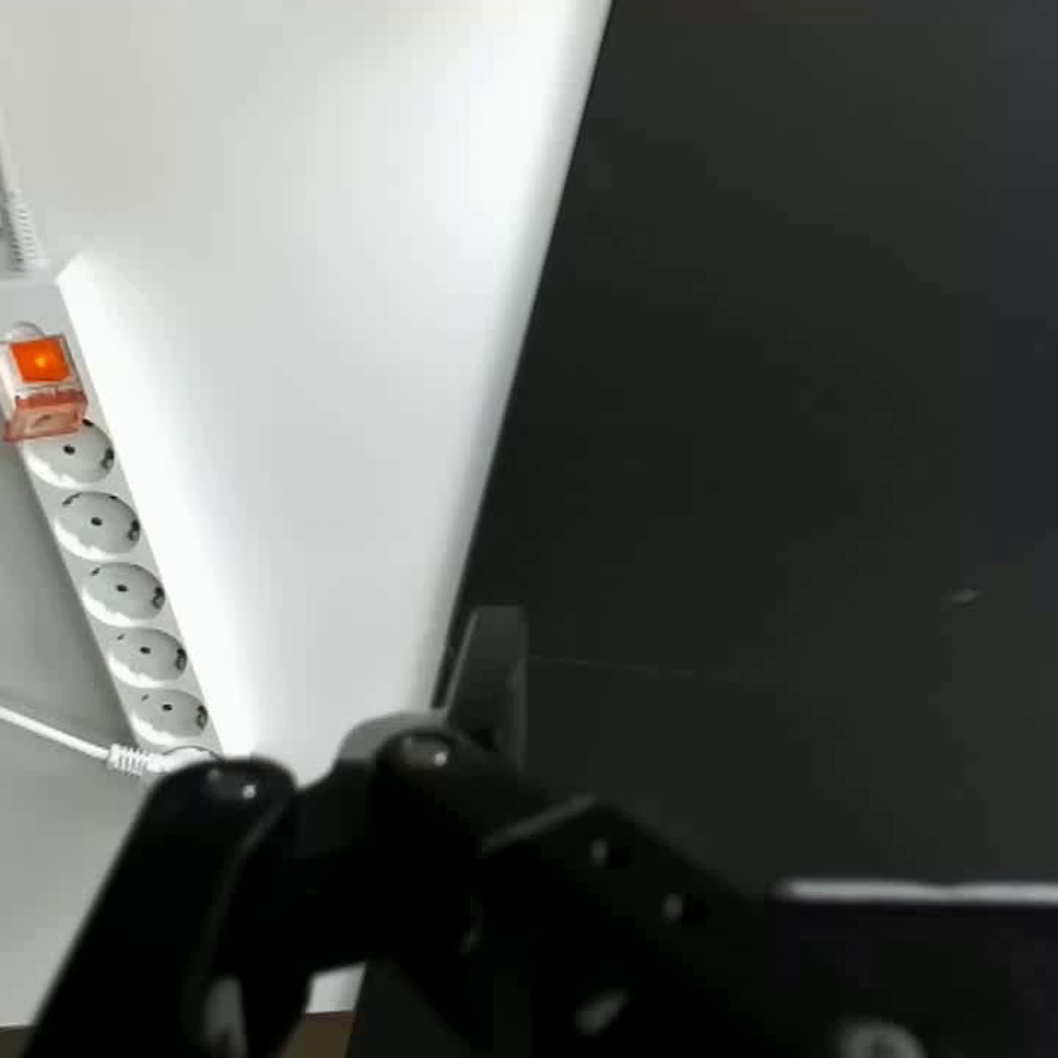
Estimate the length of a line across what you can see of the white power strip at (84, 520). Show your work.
Real size ≈ 4.3 cm
Endpoints: (54, 531), (134, 503)
Apparent size = √((134 − 54)² + (531 − 503)²) = 85 px
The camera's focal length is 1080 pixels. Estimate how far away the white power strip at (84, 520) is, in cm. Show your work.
Depth = focal length × real size ÷ apparent size = 1080 × 4.3 ÷ 85 = 54.6 cm
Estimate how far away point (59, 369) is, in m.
0.515
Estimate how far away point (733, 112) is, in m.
0.541
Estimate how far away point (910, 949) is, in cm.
8.9
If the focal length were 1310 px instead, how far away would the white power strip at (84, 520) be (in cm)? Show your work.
Depth = focal length × real size ÷ apparent size = 1310 × 4.3 ÷ 85 = 66.3 cm
